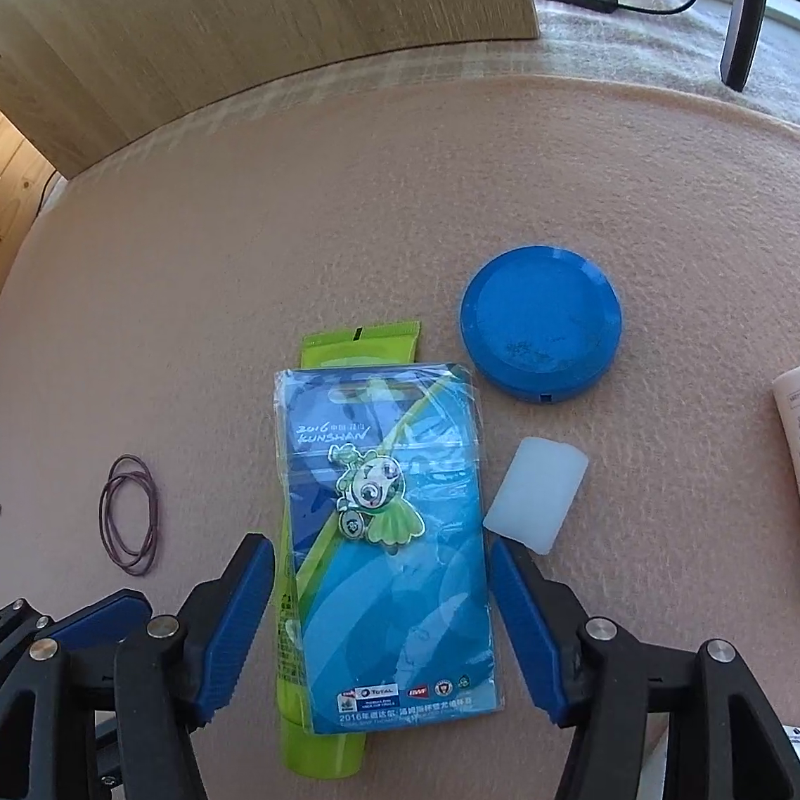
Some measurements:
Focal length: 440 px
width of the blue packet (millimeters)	52
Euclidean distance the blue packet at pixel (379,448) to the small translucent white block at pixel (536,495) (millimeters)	45
